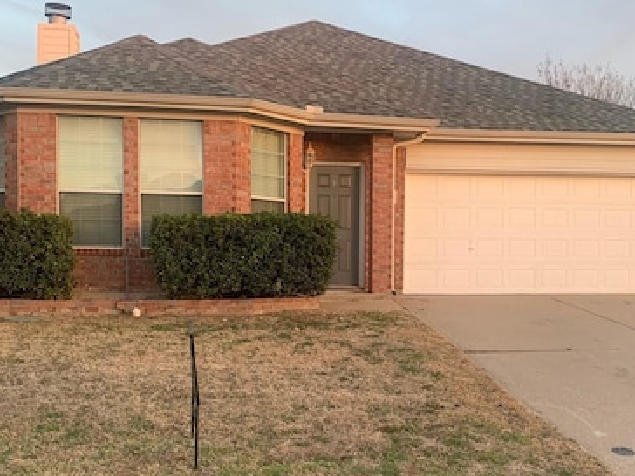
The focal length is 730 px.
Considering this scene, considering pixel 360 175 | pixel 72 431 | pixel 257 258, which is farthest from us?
pixel 360 175

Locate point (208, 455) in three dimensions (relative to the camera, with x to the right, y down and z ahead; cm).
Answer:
(-81, 163, 539)

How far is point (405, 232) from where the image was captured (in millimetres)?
13707

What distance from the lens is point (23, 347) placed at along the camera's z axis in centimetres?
860

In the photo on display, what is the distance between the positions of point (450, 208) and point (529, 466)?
8.91 m

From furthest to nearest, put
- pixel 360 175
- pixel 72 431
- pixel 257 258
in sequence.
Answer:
1. pixel 360 175
2. pixel 257 258
3. pixel 72 431

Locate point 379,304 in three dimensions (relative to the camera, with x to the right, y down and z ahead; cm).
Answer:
(103, 111, 1208)

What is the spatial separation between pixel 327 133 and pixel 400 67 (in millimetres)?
4552

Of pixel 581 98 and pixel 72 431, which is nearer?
pixel 72 431

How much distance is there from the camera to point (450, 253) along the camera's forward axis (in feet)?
45.3

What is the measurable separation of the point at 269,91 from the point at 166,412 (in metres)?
8.54

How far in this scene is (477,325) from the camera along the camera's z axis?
1052 centimetres

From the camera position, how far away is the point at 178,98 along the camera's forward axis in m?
11.5

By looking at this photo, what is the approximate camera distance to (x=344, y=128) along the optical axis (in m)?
13.0

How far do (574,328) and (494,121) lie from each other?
5.09m

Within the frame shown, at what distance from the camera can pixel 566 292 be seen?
13961 mm

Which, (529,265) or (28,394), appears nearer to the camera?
(28,394)

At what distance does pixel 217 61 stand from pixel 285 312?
6329mm

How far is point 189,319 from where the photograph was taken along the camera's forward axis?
1038 cm

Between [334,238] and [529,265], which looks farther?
[529,265]

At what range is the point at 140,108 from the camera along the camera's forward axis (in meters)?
11.7

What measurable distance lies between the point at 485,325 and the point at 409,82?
716 centimetres

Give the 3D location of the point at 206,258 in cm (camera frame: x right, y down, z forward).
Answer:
(-162, 32, 1080)
